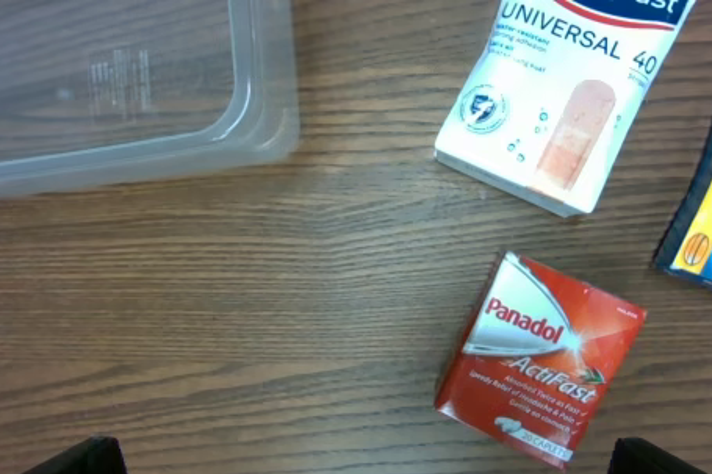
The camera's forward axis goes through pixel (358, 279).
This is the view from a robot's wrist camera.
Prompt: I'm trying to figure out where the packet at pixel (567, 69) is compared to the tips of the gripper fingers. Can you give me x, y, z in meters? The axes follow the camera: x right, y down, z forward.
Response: (0.091, -0.126, 0.125)

